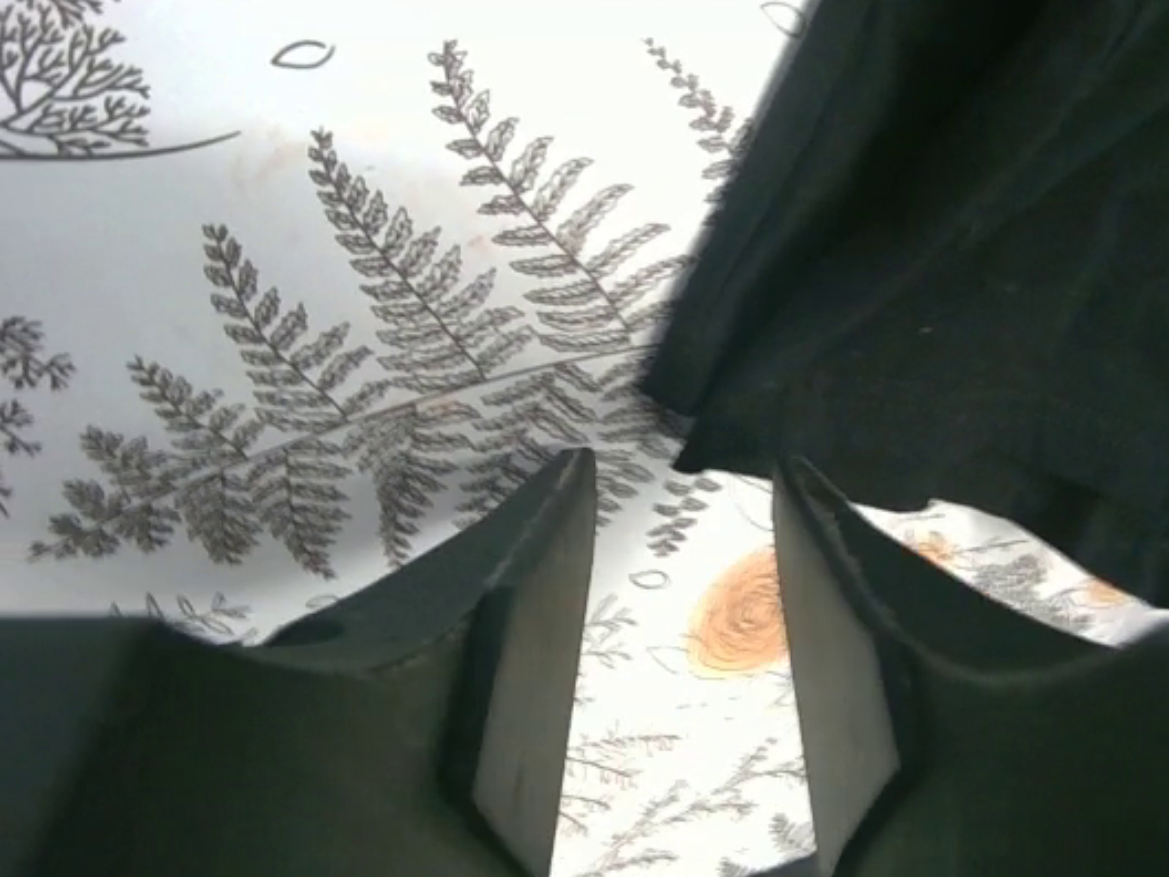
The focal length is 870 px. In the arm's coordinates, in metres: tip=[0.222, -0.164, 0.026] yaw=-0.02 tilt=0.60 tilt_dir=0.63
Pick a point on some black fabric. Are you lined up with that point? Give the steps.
Black fabric: pixel (1068, 193)
Going straight down, the gripper lands at: (650, 438)
Offset right in the image ≈ 0.081 m
Offset up in the image ≈ 0.038 m
Image right, in the arm's axes = (cos(yaw), sin(yaw)) = (cos(-0.02), sin(-0.02)) = (1.000, -0.020)
Image up, in the arm's axes = (-sin(yaw), cos(yaw)) = (0.020, 1.000)
Move = offset right × image right + offset up × image up = 0.081 × (1.000, -0.020) + 0.038 × (0.020, 1.000) = (0.082, 0.036) m
Target = tip + move = (0.222, -0.164) + (0.082, 0.036) = (0.304, -0.128) m
Distance to move = √(0.082² + 0.036²) = 0.090 m
Lined up (within 0.02 m)? 0.090 ≥ 0.02, so no
